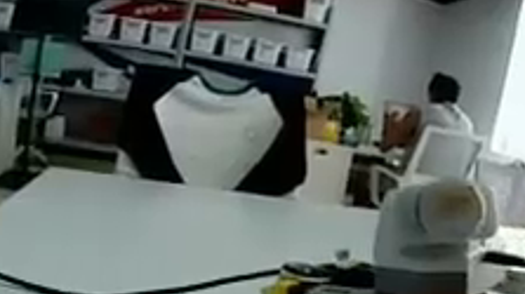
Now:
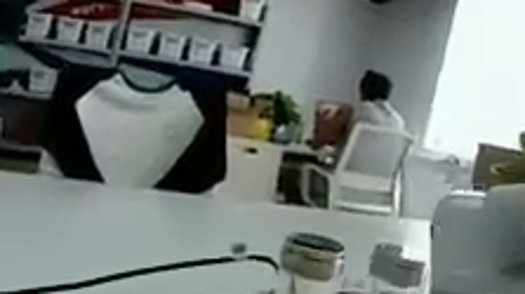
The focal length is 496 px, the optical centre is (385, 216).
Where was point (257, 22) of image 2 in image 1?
[322, 24]
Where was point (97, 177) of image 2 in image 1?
[176, 178]
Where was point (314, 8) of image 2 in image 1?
[379, 10]
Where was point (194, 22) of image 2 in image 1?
[258, 23]
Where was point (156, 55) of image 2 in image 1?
[221, 56]
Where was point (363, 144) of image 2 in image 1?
[433, 147]
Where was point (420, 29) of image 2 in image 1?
[485, 31]
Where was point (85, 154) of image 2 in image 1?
[164, 154]
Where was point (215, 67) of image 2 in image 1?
[280, 68]
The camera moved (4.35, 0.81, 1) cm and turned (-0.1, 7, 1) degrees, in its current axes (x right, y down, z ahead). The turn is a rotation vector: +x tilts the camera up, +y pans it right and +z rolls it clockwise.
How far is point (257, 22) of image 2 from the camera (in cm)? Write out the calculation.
In image 1: (322, 24)
Lens distortion: too large to triangulate
Depth ≈ 488.9 cm
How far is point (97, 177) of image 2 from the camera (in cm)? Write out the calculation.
In image 1: (176, 178)
Lens distortion: too large to triangulate
Depth ≈ 100.9 cm
